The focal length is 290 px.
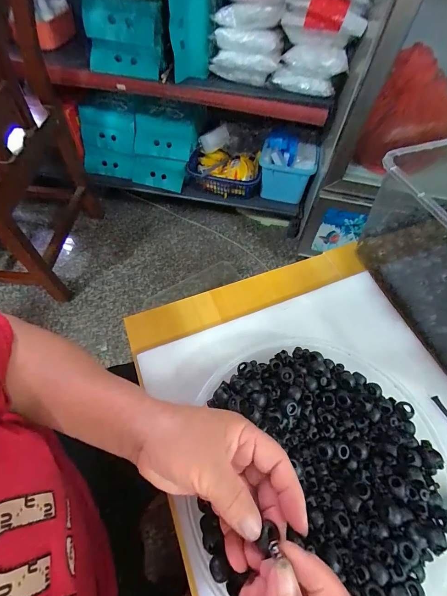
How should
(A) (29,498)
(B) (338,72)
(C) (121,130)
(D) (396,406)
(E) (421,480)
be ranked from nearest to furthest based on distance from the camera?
1. (A) (29,498)
2. (E) (421,480)
3. (D) (396,406)
4. (B) (338,72)
5. (C) (121,130)

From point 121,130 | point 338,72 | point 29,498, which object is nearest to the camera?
point 29,498

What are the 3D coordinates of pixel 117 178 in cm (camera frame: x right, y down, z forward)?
(-45.3, -50.6, 121.8)

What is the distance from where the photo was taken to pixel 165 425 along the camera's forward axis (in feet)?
0.669

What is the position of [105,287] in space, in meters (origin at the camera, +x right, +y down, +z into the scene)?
(-0.433, -0.037, 1.055)

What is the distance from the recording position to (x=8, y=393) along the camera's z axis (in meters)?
0.241

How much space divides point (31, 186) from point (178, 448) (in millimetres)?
1425

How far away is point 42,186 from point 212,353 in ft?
4.279

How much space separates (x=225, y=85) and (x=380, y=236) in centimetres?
88.3

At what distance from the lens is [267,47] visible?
967mm

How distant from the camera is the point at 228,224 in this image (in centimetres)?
129.3

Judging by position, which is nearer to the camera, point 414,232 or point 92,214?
point 414,232

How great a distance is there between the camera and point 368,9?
0.885 meters

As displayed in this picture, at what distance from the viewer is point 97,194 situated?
4.290ft

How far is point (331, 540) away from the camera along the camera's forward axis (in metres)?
0.235

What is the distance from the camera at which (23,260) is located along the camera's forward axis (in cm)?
96.8

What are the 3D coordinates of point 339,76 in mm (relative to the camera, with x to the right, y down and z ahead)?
(380, -730, 956)

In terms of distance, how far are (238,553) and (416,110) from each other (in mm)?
1145

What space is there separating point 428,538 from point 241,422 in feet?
0.567

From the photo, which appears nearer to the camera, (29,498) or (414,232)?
(29,498)

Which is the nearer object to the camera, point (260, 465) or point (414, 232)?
point (260, 465)

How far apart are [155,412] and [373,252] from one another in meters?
0.362

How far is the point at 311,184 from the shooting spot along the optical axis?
1.119 meters
